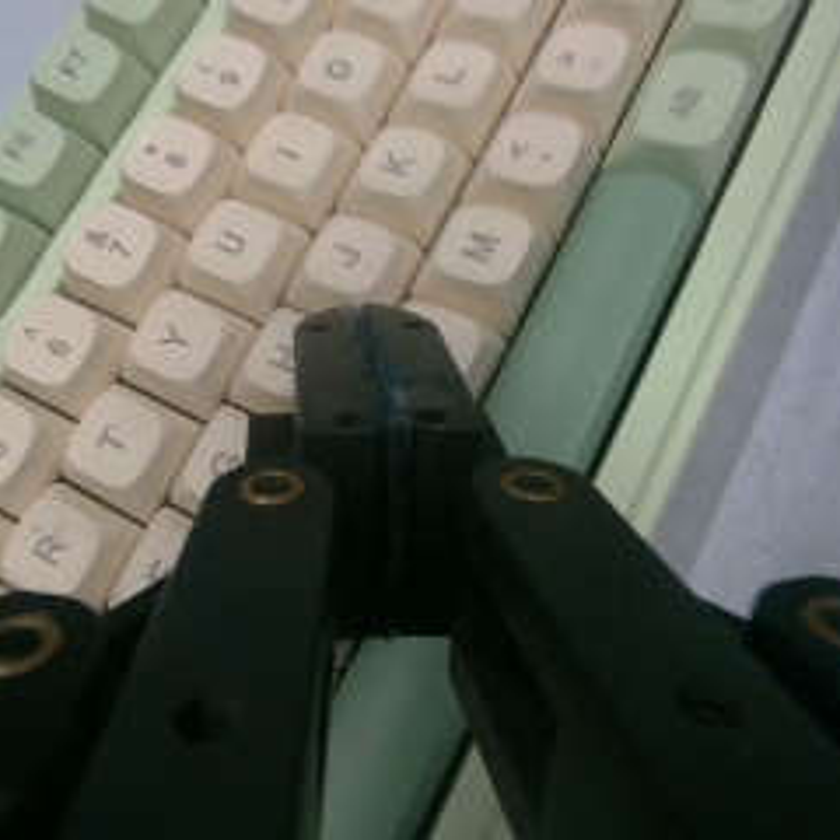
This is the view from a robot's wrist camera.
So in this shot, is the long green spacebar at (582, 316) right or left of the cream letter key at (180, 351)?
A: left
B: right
B: right
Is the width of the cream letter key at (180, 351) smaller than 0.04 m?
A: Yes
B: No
A: Yes
